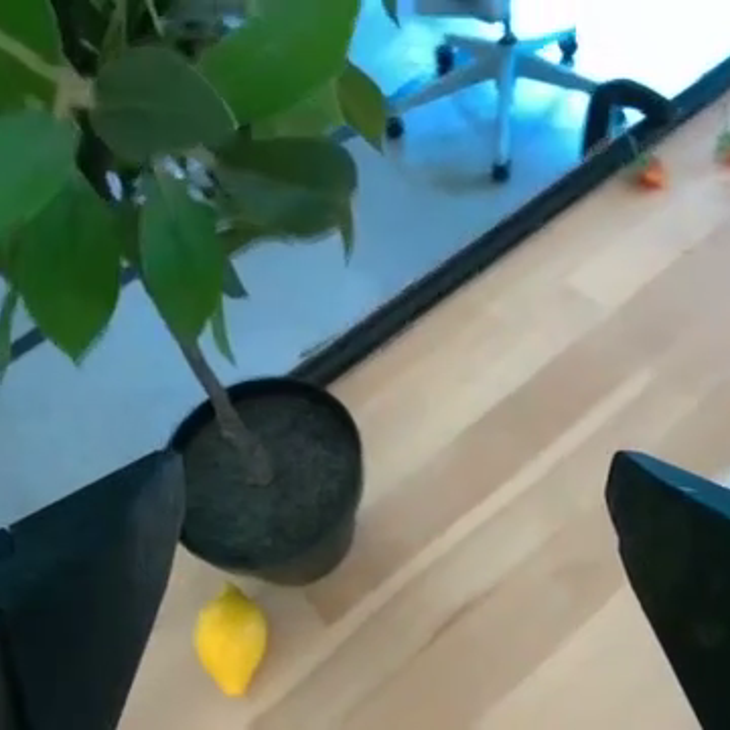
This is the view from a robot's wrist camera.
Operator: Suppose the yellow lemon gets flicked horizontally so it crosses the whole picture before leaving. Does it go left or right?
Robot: Right.
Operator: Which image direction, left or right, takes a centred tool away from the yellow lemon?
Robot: Right.
